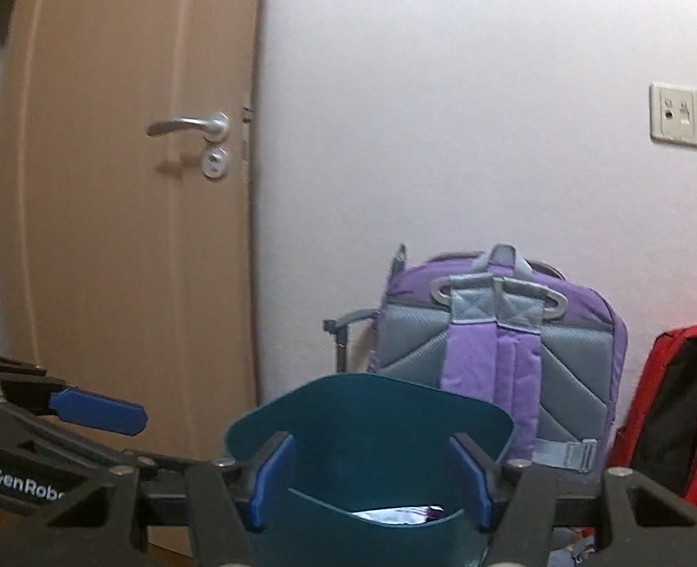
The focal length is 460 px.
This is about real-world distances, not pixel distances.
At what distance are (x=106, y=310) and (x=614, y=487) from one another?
1.007 m

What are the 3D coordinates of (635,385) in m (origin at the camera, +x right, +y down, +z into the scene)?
(0.430, 0.145, 0.589)

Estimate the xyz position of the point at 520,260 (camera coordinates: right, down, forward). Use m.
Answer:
(0.184, -0.027, 0.475)

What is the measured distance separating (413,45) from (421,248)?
34.1 centimetres

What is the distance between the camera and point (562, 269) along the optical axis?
2.079 feet

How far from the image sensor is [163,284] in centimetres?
84.9

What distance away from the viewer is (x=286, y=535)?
316 millimetres

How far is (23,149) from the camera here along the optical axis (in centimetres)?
89.3

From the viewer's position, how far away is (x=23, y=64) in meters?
0.860

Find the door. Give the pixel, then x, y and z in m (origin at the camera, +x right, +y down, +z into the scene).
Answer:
(134, 223), at (-0.419, -0.125, 0.842)

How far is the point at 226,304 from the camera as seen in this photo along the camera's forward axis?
82.1 centimetres

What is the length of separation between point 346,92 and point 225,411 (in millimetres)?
633

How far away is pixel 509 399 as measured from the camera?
478 millimetres

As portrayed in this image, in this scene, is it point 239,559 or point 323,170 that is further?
point 323,170

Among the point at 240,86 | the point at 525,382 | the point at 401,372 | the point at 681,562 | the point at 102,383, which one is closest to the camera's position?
the point at 681,562

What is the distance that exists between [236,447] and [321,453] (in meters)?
0.151

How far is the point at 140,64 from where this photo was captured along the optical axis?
0.781 metres
